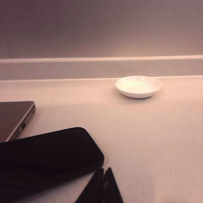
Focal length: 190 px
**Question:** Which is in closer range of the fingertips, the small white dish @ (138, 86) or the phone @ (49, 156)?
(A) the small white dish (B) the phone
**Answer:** B

